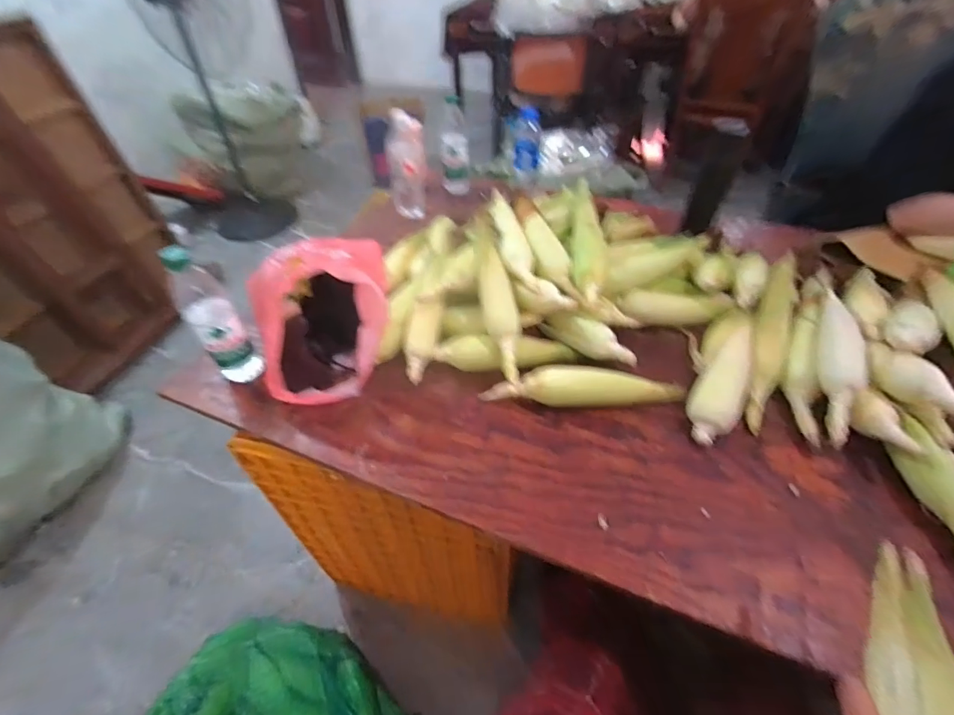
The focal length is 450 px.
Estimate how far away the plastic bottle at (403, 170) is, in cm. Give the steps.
Opposite edges: (401, 109), (412, 220)
True span ≈ 26.0 cm
Span in pixels = √((412 - 401)² + (220 - 109)²) = 112 px
Distance from the camera = focal length · true span / span in pixels = 450 · 26.0 / 112 = 104.5 cm
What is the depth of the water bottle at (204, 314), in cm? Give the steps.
Opposite edges: (171, 245), (248, 383)
True span ≈ 23.4 cm
Span in pixels = √((248 - 171)² + (383 - 245)²) = 158 px
Distance from the camera = focal length · true span / span in pixels = 450 · 23.4 / 158 = 66.6 cm
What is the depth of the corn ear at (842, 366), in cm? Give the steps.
Opposite edges: (827, 284), (840, 448)
True span ≈ 24.2 cm
Span in pixels = √((840 - 827)² + (448 - 284)²) = 165 px
Distance from the camera = focal length · true span / span in pixels = 450 · 24.2 / 165 = 66.0 cm
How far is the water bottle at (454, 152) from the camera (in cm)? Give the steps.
Opposite edges: (448, 96), (459, 196)
True span ≈ 25.5 cm
Span in pixels = √((459 - 448)² + (196 - 96)²) = 101 px
Distance from the camera = focal length · true span / span in pixels = 450 · 25.5 / 101 = 113.6 cm
